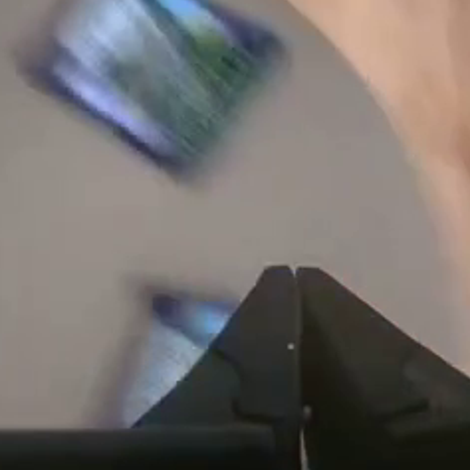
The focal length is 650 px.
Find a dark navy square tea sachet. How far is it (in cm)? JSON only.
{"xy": [157, 62], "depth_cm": 23.1}
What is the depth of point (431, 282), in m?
0.221
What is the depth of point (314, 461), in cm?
8.6
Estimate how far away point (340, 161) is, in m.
0.230
